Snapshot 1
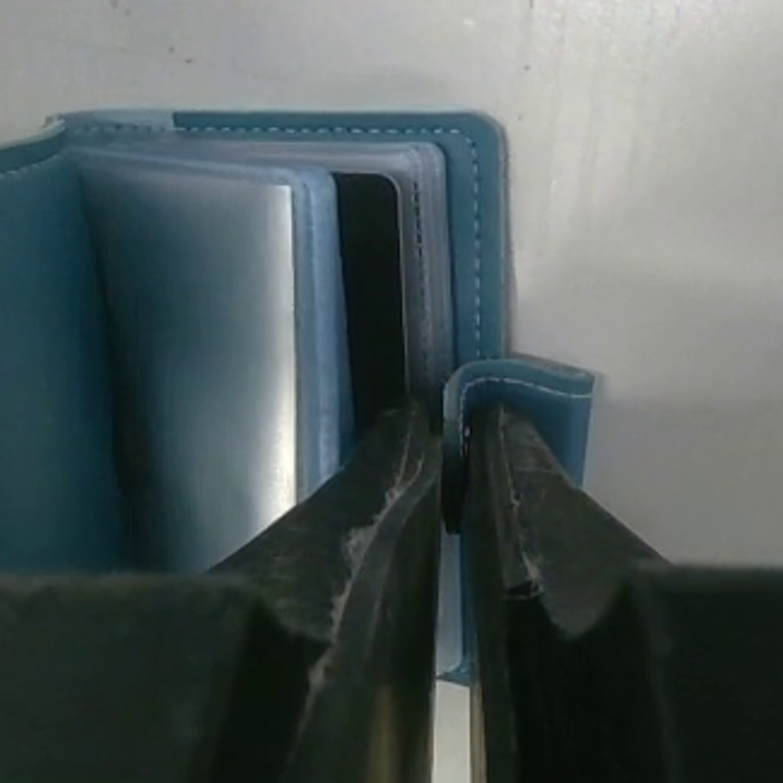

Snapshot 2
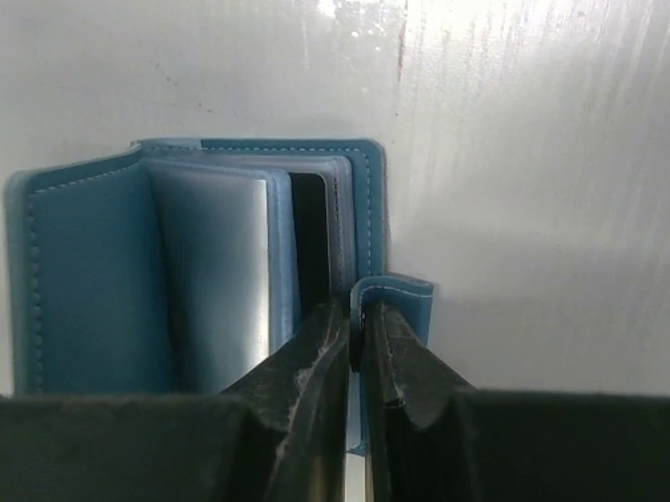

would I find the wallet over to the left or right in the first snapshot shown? left
